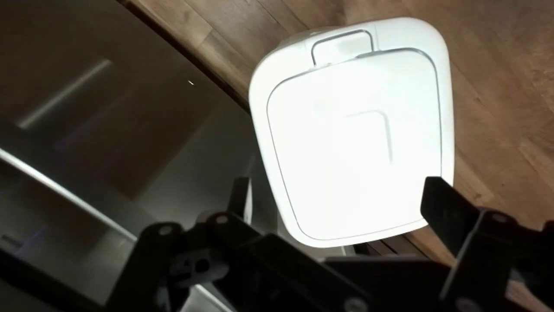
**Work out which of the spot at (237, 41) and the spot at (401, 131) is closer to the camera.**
spot at (401, 131)

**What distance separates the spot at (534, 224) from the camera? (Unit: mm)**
1298

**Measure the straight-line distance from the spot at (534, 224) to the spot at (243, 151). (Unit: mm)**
1279

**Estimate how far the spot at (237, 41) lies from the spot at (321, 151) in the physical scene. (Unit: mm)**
636

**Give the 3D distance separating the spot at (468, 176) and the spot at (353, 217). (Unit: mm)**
851

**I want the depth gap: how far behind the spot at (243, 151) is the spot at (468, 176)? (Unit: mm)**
429

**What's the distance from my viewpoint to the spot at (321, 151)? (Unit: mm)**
523

